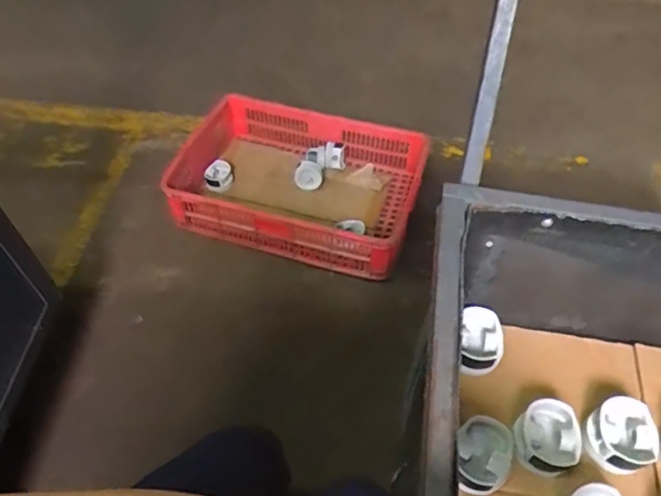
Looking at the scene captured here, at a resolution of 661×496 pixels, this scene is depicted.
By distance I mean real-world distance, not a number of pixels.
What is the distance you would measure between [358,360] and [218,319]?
376 millimetres

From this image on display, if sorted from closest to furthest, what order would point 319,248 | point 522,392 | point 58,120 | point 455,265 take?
1. point 455,265
2. point 522,392
3. point 319,248
4. point 58,120

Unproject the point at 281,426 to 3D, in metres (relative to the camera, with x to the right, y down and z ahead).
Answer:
(-0.127, 0.460, 1.363)

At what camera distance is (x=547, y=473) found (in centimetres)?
61.7

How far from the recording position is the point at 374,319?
1.359m

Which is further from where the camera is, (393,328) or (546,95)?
(546,95)

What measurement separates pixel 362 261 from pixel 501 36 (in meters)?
0.769

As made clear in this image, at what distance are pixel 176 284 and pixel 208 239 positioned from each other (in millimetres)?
145

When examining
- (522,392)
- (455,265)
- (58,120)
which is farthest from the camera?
(58,120)

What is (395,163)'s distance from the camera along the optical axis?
151.2 cm

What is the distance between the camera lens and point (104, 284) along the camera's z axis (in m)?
1.259

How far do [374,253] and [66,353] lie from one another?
30.16 inches

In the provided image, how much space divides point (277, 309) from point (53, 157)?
0.767 metres

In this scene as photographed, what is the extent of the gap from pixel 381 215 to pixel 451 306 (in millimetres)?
948

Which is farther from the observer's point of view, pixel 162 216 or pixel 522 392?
pixel 162 216

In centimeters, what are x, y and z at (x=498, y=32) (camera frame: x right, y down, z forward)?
(18.2, -23.3, 57.3)

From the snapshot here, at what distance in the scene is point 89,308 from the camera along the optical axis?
1.248 metres

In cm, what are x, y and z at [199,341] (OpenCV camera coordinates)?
(-33.4, 23.8, 135.1)

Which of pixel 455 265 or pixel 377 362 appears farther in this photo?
pixel 377 362

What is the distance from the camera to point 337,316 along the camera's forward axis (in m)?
1.354

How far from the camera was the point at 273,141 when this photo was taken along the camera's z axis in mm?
1620

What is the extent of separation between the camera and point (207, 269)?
1365 millimetres

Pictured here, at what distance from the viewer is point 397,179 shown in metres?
1.504
